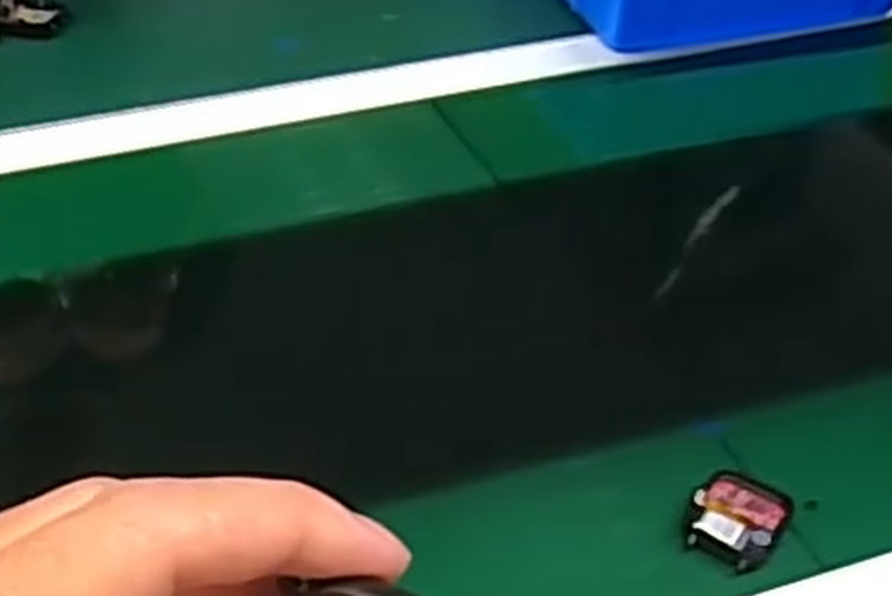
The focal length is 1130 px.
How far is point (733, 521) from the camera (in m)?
0.482
